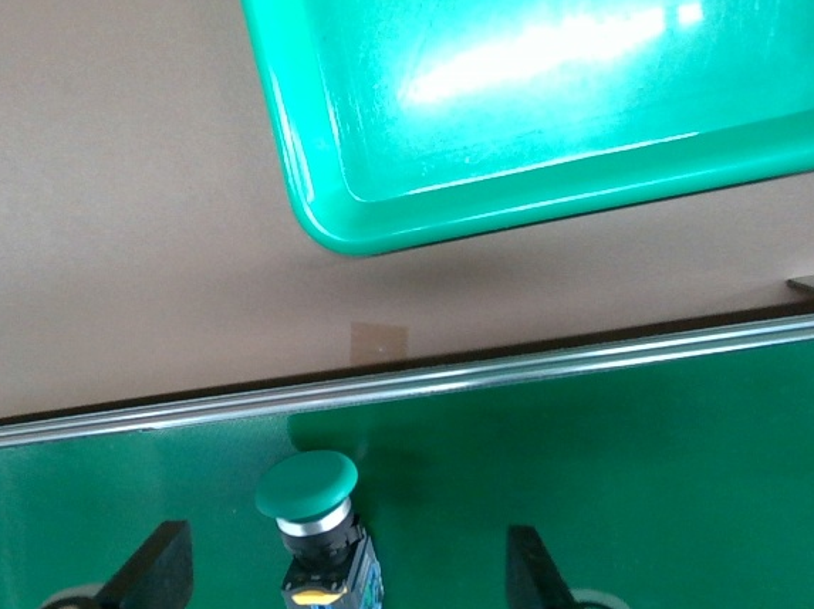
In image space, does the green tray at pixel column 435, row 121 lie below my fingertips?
Nope
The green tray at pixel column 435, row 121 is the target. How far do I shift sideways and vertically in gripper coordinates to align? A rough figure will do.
Right: 3 cm / up: 15 cm
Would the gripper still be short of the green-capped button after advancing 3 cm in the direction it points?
Yep
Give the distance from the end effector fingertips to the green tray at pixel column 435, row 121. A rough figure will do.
18 cm
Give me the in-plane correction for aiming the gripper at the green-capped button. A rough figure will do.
Left: 2 cm / up: 0 cm
